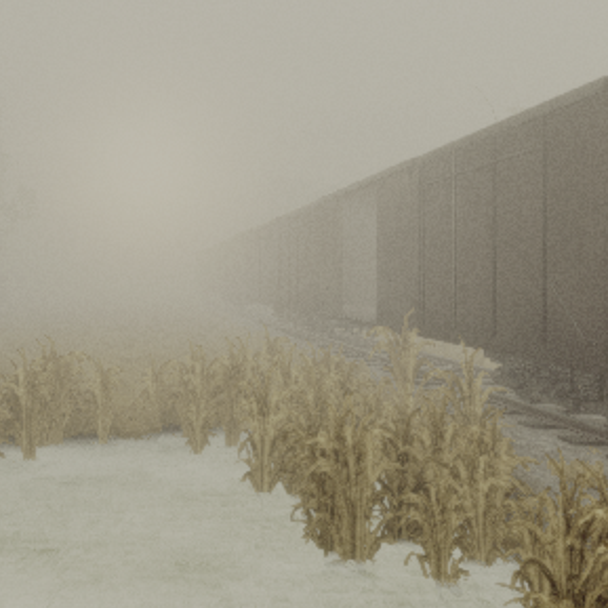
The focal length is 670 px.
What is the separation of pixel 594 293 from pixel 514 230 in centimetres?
203

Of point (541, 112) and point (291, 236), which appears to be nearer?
point (541, 112)

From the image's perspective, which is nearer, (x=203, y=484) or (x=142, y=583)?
(x=142, y=583)

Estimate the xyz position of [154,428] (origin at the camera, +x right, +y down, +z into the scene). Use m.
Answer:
(-2.98, 2.41, 12.92)

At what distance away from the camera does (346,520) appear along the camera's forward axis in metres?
7.57

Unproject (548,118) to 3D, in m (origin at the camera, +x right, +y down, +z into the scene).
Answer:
(3.31, -2.62, 10.05)

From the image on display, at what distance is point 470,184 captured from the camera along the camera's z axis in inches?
481

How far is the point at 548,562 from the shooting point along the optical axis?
252 inches

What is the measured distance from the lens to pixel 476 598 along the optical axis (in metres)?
7.64

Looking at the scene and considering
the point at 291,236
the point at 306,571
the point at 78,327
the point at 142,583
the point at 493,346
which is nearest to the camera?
the point at 142,583

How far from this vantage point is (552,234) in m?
10.0

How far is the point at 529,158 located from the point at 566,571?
21.2 feet

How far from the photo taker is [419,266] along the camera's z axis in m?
14.3

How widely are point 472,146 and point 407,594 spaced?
7.57 metres

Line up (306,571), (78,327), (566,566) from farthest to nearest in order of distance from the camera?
(78,327), (306,571), (566,566)

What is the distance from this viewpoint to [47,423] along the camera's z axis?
458 inches

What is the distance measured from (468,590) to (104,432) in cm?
689

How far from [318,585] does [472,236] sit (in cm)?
676

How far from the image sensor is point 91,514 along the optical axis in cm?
914

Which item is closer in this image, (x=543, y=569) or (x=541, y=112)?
(x=543, y=569)

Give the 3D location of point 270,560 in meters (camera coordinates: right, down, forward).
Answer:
(-0.47, 3.06, 8.23)

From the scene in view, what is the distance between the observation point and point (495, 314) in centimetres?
1149
